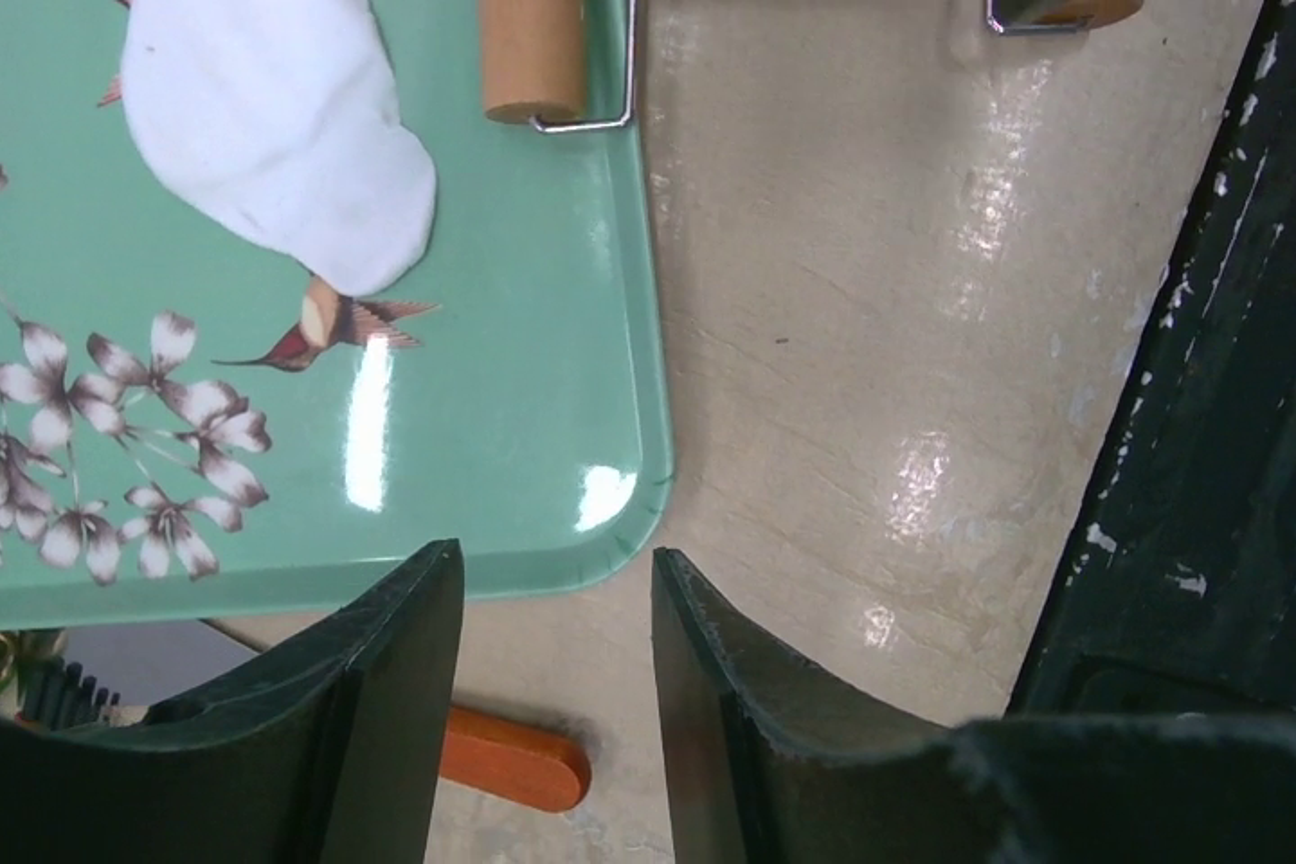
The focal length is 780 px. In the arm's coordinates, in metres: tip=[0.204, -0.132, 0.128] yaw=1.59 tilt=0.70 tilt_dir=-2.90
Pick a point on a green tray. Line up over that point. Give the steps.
Green tray: pixel (479, 436)
Spot straight below the gripper: (630, 454)
Error right in the picture ≈ -0.052 m
Error up in the picture ≈ 0.005 m
Picture right, in the arm's axes = (cos(yaw), sin(yaw)) = (cos(1.59), sin(1.59)) = (-0.019, 1.000)
Picture up, in the arm's axes = (-sin(yaw), cos(yaw)) = (-1.000, -0.019)
Move = error right × picture right + error up × picture up = -0.052 × (-0.019, 1.000) + 0.005 × (-1.000, -0.019) = (-0.004, -0.052) m
New position = tip + move = (0.204, -0.132) + (-0.004, -0.052) = (0.200, -0.184) m
Distance to move = √((-0.004)² + (-0.052)²) = 0.052 m
Lined up before the move (within 0.02 m)? 0.052 ≥ 0.02, so no
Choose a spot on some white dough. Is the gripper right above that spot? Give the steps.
White dough: pixel (272, 139)
Spot straight below the gripper: (630, 454)
Error right in the picture ≈ -0.119 m
Error up in the picture ≈ 0.103 m
Picture right, in the arm's axes = (cos(yaw), sin(yaw)) = (cos(1.59), sin(1.59)) = (-0.019, 1.000)
Picture up, in the arm's axes = (-sin(yaw), cos(yaw)) = (-1.000, -0.019)
Move = error right × picture right + error up × picture up = -0.119 × (-0.019, 1.000) + 0.103 × (-1.000, -0.019) = (-0.101, -0.121) m
New position = tip + move = (0.204, -0.132) + (-0.101, -0.121) = (0.103, -0.253) m
Distance to move = √((-0.101)² + (-0.121)²) = 0.158 m
Lined up (within 0.02 m)? 0.158 ≥ 0.02, so no
